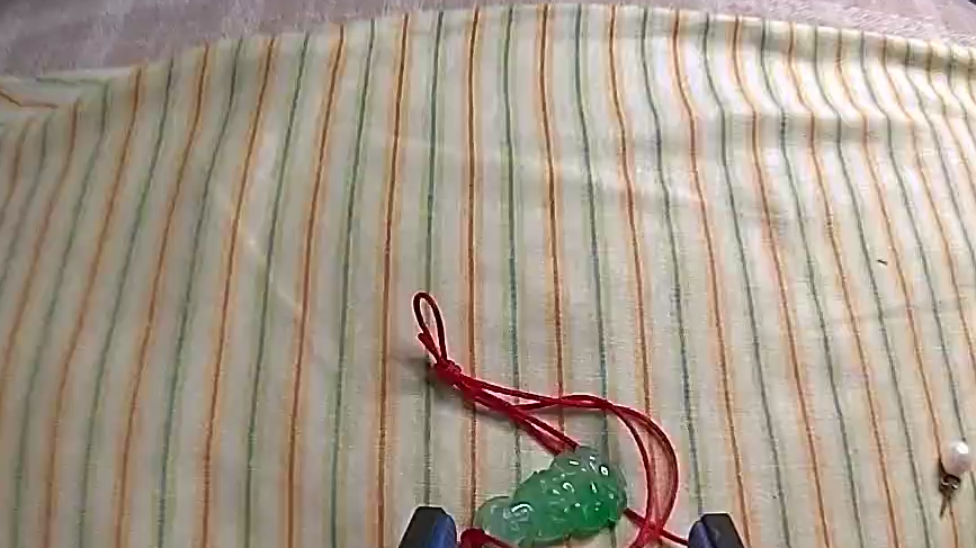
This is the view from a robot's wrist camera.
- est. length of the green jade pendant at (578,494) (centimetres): 2.6
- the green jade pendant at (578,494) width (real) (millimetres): 15
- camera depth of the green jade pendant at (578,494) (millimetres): 135
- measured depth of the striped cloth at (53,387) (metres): 0.123
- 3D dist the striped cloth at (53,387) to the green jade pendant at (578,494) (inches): 4.6
